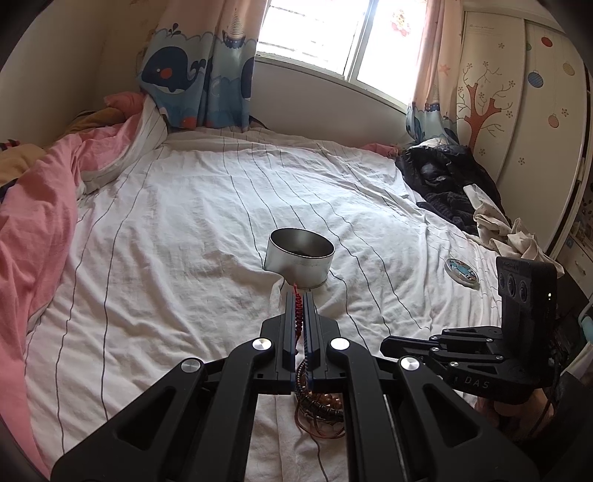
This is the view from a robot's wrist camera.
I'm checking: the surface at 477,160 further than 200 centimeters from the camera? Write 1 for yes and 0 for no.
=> 0
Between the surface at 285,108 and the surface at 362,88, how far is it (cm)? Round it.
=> approximately 51 centimeters
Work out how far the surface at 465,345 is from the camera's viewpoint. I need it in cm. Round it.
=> approximately 15 centimeters
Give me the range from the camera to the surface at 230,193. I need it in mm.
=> approximately 512 millimeters
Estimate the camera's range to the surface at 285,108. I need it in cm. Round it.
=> approximately 103 centimeters
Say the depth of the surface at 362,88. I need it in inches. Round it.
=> approximately 43 inches
